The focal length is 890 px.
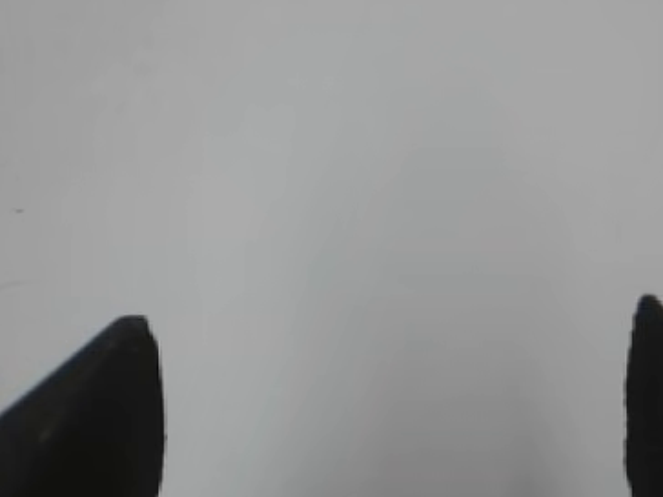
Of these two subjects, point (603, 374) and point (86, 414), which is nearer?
point (86, 414)

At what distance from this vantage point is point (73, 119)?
41.3 cm

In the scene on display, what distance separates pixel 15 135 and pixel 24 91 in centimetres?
2.6

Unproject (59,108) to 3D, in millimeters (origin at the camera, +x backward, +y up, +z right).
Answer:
(-416, 64, -123)

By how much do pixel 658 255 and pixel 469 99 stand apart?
4.51 inches

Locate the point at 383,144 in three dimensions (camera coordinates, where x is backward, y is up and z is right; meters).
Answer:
(-0.405, 0.047, 0.024)

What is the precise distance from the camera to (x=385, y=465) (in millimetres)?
329

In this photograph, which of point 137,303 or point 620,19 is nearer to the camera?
point 137,303

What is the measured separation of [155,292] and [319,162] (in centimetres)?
9.1

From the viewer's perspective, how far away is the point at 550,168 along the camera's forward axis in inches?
15.64

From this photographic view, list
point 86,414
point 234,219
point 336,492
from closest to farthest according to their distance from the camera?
point 86,414 < point 336,492 < point 234,219

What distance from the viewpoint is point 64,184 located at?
1.290 feet

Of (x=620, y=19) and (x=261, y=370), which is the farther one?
(x=620, y=19)

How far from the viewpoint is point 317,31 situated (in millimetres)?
443

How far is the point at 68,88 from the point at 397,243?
17.2 centimetres

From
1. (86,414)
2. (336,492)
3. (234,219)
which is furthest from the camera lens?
(234,219)

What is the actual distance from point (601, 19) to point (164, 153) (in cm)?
23.1

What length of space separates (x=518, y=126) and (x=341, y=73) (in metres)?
0.089

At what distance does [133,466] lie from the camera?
4.40 inches

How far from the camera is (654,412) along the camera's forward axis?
0.355ft

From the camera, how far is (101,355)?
10.8 cm

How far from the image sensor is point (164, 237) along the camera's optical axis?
379 mm

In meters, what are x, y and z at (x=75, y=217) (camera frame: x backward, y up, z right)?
(-0.385, 0.013, -0.106)
